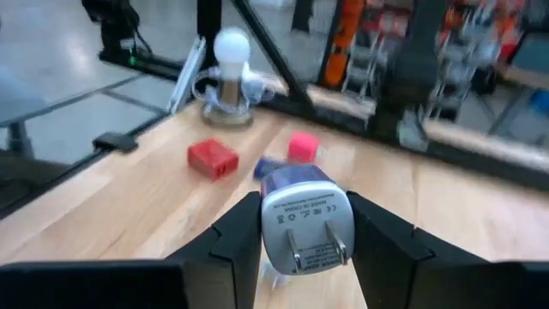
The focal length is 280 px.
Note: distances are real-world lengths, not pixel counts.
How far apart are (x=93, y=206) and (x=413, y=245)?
13.25 inches

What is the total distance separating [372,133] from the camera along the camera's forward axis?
0.508 m

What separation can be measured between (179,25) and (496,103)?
12.855 ft

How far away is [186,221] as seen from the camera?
30.7 centimetres

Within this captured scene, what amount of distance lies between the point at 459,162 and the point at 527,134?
3.027 metres

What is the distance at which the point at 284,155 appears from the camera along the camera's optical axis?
437 mm

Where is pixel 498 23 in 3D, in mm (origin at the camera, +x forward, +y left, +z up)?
(1616, -1305, 779)

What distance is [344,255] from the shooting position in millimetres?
82

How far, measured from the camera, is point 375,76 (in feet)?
1.542

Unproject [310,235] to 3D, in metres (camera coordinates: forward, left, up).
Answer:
(0.087, -0.011, -0.025)

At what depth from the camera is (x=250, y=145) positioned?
0.447 meters

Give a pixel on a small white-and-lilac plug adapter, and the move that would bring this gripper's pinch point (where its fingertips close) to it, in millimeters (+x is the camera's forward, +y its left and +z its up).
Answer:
[299,218], offset (-23, 3, -1)

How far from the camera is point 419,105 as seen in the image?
0.455 metres

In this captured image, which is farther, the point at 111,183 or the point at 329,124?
the point at 329,124

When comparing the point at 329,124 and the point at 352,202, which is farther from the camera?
the point at 329,124

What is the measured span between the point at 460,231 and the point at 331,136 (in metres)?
0.245

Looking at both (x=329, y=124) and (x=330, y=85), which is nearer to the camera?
(x=329, y=124)

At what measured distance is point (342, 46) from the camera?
233.2cm
